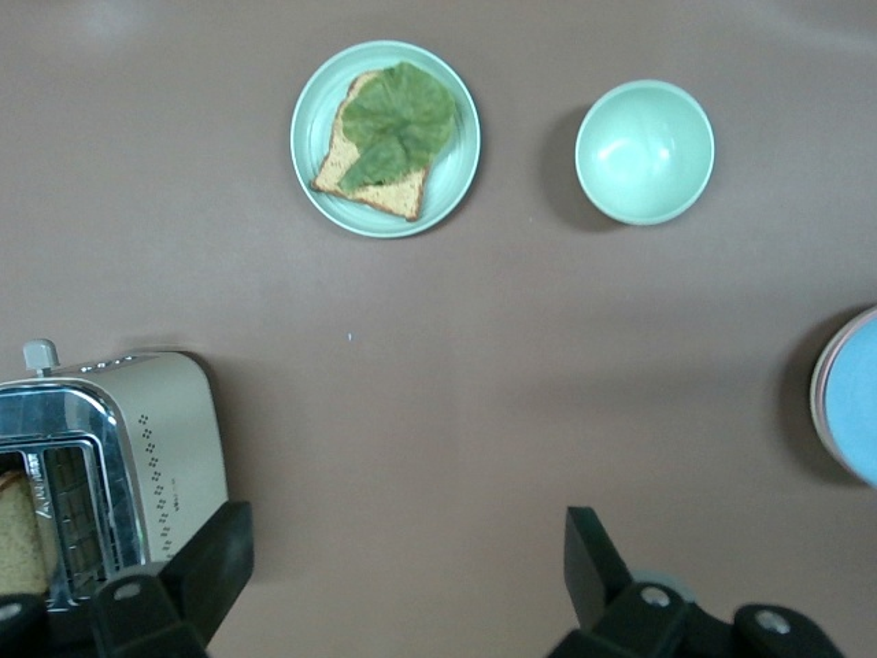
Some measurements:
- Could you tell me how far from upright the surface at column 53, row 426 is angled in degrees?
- around 87°
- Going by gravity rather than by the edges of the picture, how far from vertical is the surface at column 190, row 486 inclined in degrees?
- around 2°
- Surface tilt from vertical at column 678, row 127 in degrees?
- around 50°
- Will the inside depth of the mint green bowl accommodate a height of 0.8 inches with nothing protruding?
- yes
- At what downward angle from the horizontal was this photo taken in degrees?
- around 84°
